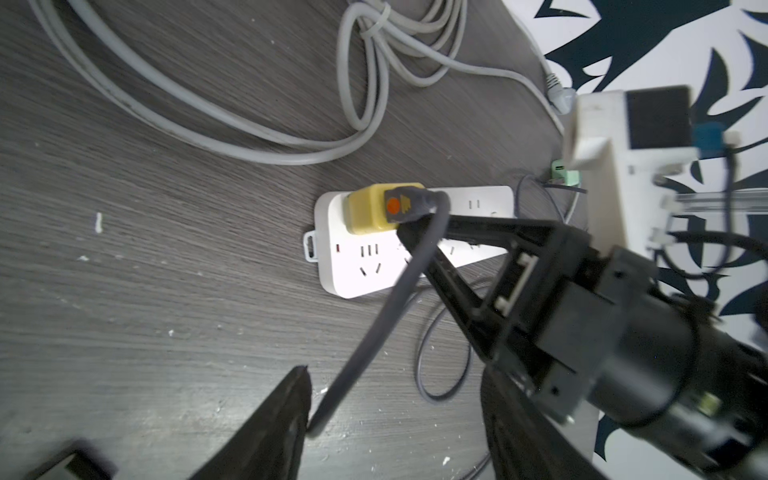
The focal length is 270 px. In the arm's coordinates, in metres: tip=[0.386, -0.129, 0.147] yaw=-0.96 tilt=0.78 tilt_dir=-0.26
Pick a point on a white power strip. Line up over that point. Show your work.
White power strip: pixel (361, 262)
Where the gripper would land: (288, 306)
Offset right in the picture ≈ 0.044 m
Offset up in the picture ≈ 0.029 m
Picture right, in the arm's axes = (cos(yaw), sin(yaw)) = (cos(-0.96), sin(-0.96)) = (0.574, -0.819)
Picture up, in the arm's axes = (-sin(yaw), cos(yaw)) = (0.819, 0.574)
Move = offset right * picture right + offset up * picture up = 0.044 * (0.574, -0.819) + 0.029 * (0.819, 0.574) = (0.049, -0.019) m
Goal = tip + move = (0.386, -0.129) + (0.049, -0.019) = (0.435, -0.148) m
Distance to move = sqrt(0.049^2 + (-0.019)^2) = 0.053 m
Lined up to begin with (within 0.02 m)? 0.053 >= 0.02, so no
